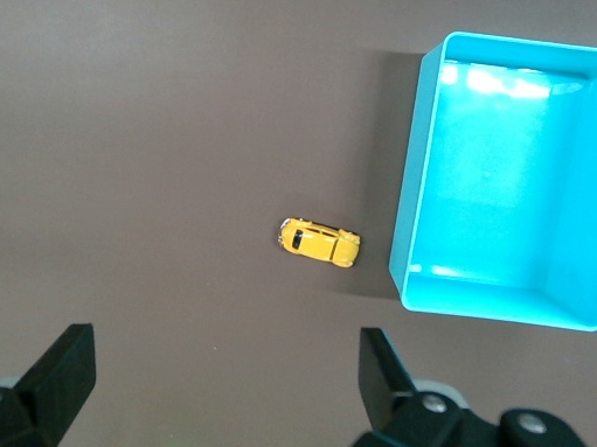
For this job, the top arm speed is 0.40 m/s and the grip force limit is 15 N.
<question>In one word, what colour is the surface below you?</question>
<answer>Grey</answer>
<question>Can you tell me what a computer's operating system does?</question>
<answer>It manages the computer's hardware and lets other programs run on it.</answer>
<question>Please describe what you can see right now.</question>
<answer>A small yellow toy car sits on a plain grey surface beside a blue open-topped bin, with two black gripper fingers at the bottom of the view.</answer>
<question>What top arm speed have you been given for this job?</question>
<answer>My top arm speed for this job is 0.40 m/s.</answer>
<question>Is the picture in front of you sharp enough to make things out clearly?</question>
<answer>Yes, the picture is reasonably sharp and clear.</answer>
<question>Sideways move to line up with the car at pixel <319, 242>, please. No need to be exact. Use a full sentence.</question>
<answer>Centering the tool tip on the car at pixel <319, 242> calls for a sideways translation of 0.09 meters right.</answer>
